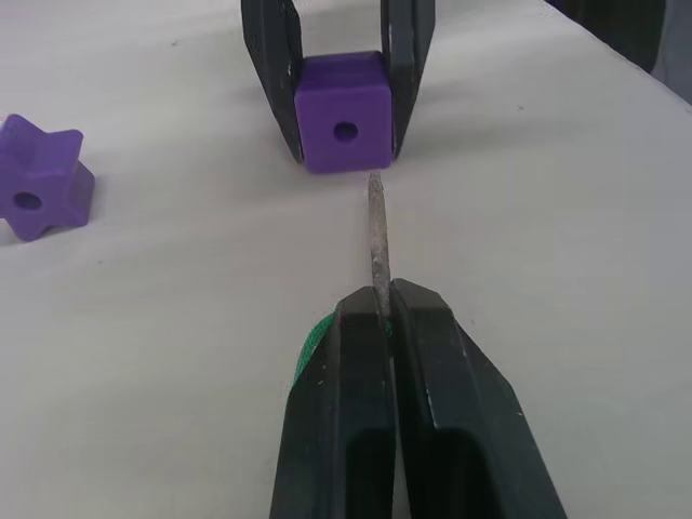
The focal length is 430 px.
Would you mind estimating how wide the purple cube at pixel (342,92) is, in centimeters? Leave out the unit.
Answer: 2.8
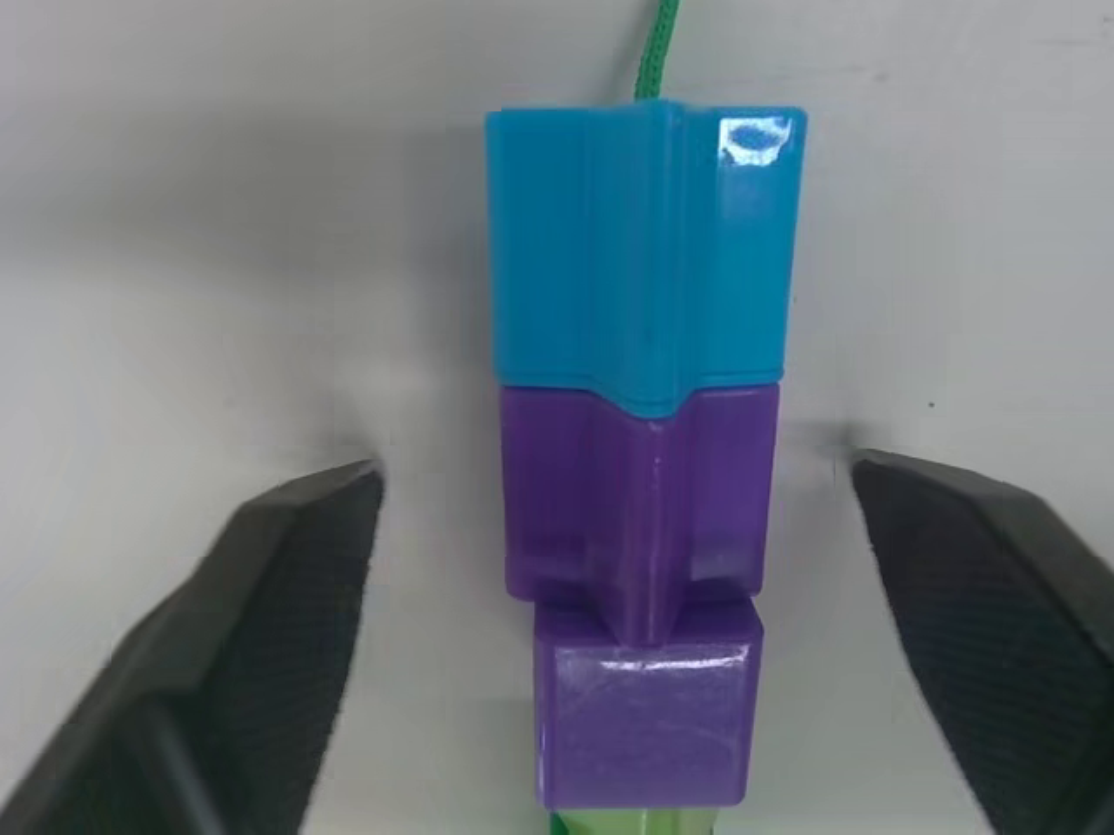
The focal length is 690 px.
Would you mind estimating how wide the blue block is, in centimeters? Leave out the unit.
Answer: 3.4
